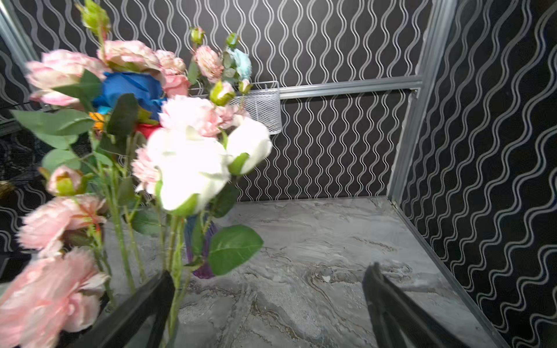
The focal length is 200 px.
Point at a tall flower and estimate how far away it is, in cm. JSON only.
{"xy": [59, 70], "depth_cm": 19.3}
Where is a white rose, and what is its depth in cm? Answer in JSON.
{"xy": [248, 139], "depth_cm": 18.9}
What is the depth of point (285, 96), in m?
0.61
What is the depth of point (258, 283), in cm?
51.7
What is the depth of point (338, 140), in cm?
70.4
